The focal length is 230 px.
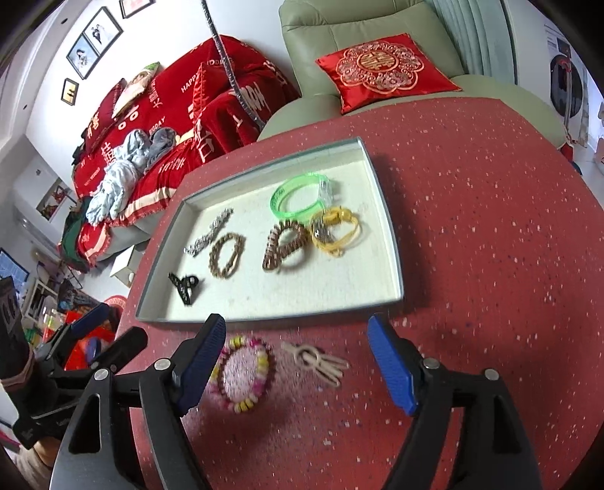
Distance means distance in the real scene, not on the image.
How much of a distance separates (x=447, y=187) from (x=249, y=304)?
0.794 feet

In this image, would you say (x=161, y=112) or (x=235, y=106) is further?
(x=161, y=112)

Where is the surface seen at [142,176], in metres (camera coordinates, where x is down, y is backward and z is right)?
(-0.490, -1.116, -0.921)

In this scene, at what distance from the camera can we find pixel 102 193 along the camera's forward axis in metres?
1.051

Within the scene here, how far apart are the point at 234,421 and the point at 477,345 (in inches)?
8.08

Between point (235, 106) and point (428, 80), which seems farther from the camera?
point (235, 106)

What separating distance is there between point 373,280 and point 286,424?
137mm

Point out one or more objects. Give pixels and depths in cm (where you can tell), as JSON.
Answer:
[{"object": "red blanket", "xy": [170, 124], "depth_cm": 119.5}, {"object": "dark brown bead bracelet", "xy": [283, 245]}, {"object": "silver chain", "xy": [210, 235]}, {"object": "red speckled table", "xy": [490, 225], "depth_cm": 16.1}, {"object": "red cushion", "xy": [384, 71], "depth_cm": 51.6}, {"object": "pink-and-yellow bead bracelet", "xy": [243, 372]}]

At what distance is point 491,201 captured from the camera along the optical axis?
172 millimetres

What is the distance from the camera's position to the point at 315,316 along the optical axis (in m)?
0.156

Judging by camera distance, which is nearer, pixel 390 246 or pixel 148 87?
pixel 390 246

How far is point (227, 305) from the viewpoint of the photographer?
22.8 centimetres

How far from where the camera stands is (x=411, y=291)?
0.167 meters

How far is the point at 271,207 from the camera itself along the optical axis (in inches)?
10.30

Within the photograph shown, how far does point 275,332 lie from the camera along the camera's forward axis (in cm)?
19.4

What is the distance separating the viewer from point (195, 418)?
171 millimetres

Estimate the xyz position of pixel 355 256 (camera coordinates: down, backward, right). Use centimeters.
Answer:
(-0.1, -20.1, 5.3)

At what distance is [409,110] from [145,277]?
549mm
